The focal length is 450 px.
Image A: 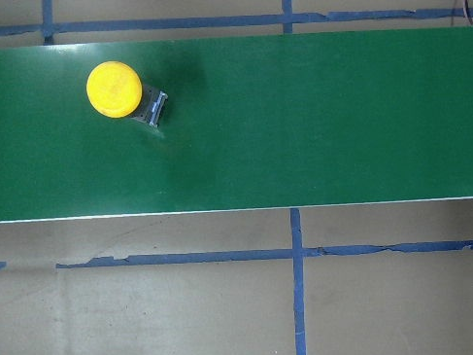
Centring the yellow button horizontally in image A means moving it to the right.
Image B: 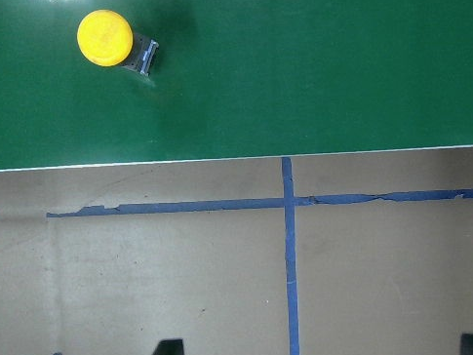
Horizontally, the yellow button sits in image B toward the left.
